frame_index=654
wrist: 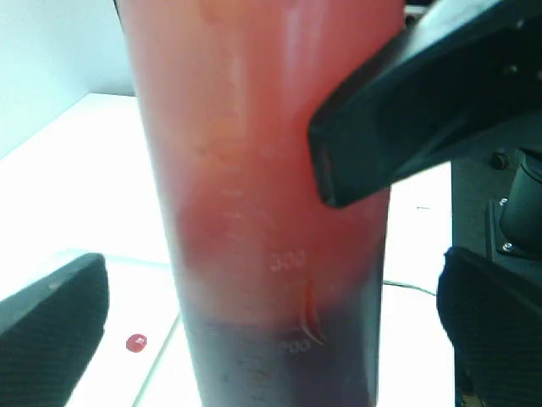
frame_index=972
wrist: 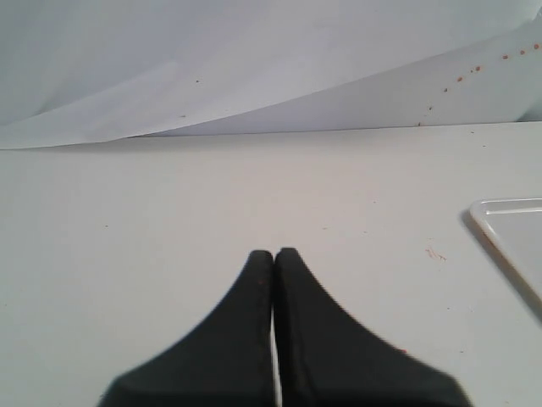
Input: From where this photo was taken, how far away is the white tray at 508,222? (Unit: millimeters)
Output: 448 mm
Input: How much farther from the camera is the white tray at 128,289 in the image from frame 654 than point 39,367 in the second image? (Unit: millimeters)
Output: 132 mm
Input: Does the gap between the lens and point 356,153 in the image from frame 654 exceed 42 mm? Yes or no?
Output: Yes
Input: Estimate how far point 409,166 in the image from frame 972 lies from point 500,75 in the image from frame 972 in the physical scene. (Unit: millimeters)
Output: 224 mm
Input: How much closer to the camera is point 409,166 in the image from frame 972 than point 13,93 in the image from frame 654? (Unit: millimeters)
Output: 97 mm
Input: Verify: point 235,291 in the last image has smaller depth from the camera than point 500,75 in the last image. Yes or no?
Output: Yes
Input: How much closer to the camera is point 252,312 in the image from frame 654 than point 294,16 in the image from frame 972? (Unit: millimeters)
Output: 476 mm
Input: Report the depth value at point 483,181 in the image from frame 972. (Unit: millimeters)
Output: 528 mm
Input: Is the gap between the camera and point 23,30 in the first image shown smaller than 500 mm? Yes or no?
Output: No
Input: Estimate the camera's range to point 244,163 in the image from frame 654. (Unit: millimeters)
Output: 74 mm
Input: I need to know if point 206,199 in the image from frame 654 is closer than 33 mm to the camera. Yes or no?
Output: No
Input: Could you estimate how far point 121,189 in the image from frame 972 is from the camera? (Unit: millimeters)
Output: 554 mm
